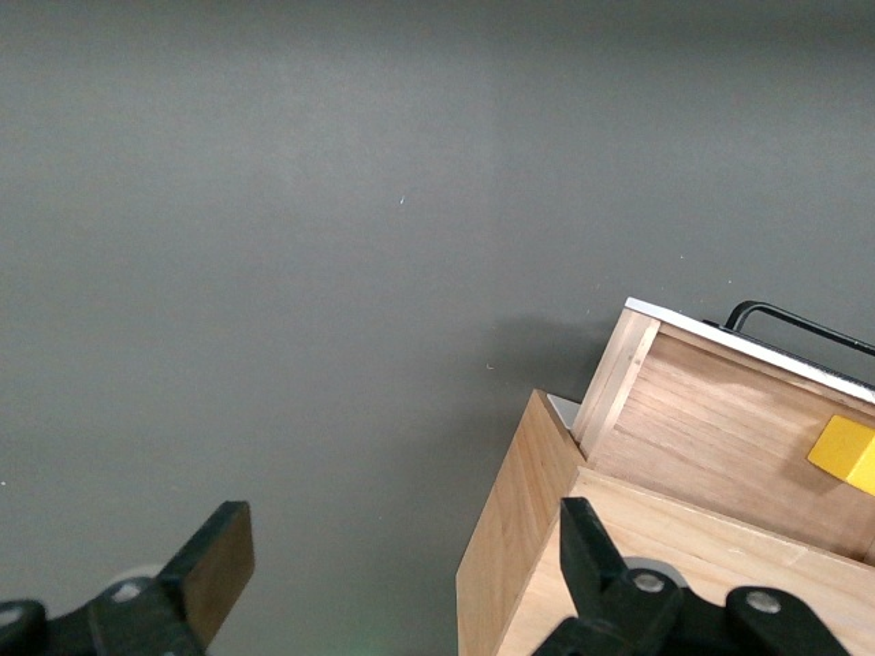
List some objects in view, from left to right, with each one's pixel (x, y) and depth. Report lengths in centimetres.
- wooden drawer box: [689, 442], 47.1 cm
- yellow block: [845, 448], 44.2 cm

